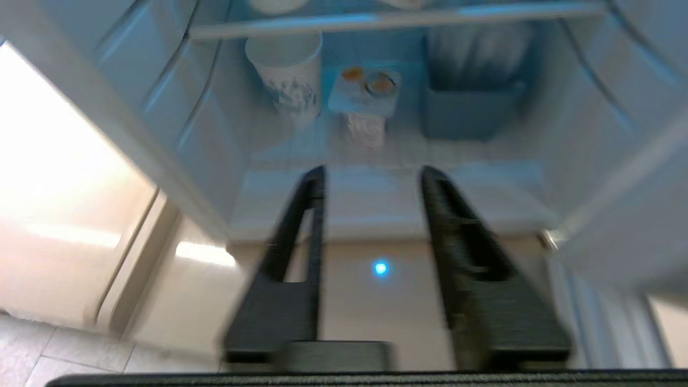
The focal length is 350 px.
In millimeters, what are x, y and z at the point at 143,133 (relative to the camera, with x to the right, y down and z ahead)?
(-136, -42, 237)

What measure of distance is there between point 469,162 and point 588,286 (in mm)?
148

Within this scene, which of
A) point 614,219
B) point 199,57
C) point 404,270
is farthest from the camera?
point 404,270

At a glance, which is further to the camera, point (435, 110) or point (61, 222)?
point (61, 222)

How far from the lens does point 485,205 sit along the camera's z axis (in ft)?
1.092

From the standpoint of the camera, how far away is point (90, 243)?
0.411 m

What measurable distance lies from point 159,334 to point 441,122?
35.1 cm

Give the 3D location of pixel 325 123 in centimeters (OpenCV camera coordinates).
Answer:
(-2.1, -8.0, 39.5)

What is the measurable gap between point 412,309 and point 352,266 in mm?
74

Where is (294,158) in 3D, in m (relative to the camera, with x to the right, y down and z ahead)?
(-0.054, -0.039, 0.379)

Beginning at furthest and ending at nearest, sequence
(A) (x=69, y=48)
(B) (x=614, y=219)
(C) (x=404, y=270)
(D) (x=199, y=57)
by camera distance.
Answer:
(C) (x=404, y=270) > (D) (x=199, y=57) > (B) (x=614, y=219) > (A) (x=69, y=48)

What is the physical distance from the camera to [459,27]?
275mm

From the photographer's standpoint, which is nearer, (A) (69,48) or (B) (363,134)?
(A) (69,48)

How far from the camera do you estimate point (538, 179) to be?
0.330 meters

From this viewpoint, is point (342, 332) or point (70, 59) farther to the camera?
point (342, 332)

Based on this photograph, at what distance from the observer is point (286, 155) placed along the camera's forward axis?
0.382 m

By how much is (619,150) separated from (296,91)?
0.276 m

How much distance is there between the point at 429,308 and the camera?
13.45 inches

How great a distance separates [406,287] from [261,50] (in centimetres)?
27.3

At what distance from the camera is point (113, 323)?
0.341m

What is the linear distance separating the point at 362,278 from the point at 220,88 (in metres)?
0.230

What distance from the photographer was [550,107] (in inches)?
11.76

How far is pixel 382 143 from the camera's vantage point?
37.4 centimetres
